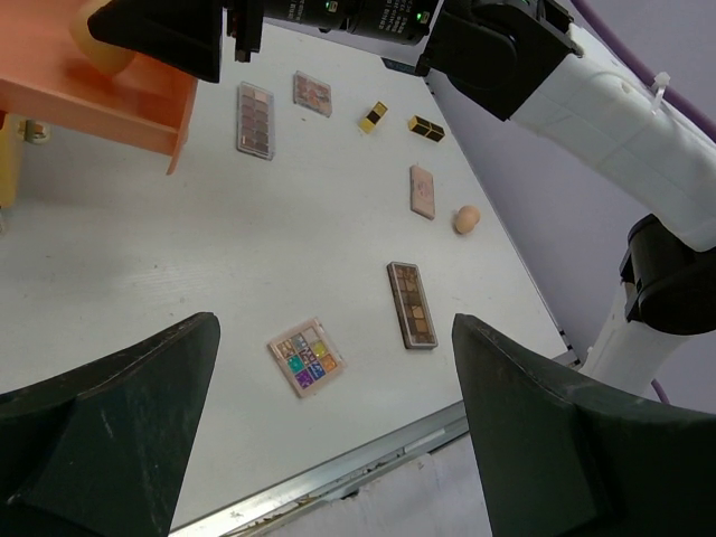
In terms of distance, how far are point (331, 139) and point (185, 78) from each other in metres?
0.407

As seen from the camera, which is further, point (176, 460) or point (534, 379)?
point (176, 460)

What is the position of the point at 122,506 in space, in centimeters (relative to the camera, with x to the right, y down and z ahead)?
(-4.6, 4.8, 8.9)

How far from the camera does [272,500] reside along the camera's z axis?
16.39 inches

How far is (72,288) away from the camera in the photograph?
1.334ft

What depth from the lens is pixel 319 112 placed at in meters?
0.725

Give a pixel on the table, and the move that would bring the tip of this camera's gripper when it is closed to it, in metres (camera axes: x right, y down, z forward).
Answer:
(135,257), offset (-0.216, -0.032, 0.303)

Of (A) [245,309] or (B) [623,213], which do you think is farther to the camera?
(B) [623,213]

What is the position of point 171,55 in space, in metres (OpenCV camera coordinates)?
(-0.110, -0.134, 0.269)

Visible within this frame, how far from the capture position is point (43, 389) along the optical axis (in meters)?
0.081

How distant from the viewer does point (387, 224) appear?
689 mm

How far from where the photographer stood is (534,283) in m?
0.844

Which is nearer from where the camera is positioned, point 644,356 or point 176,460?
point 176,460

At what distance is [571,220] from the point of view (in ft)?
2.744

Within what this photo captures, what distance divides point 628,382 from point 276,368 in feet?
1.187

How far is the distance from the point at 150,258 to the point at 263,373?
16.9 centimetres

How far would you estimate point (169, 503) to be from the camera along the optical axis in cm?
11.2

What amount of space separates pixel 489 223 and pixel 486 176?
0.164 meters

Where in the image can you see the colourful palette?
(304,356)
